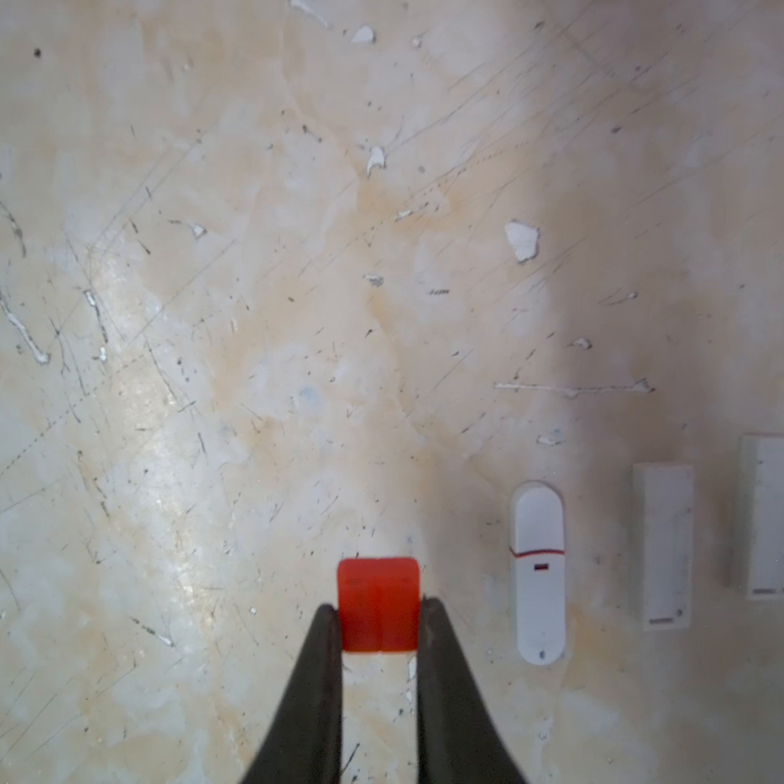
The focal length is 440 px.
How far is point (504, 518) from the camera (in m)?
0.159
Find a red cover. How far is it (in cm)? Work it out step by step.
Location: (377, 588)
Endpoints: (338, 605), (420, 605)
Apparent span = 420 - 338 = 82 px
Physical span ≈ 1.7 cm
Depth = focal length · physical span / apparent span = 440 · 1.7 / 82 = 9.1 cm
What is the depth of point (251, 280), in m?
0.146
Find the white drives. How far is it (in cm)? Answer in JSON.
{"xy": [539, 573], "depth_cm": 15.3}
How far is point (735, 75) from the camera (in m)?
0.151
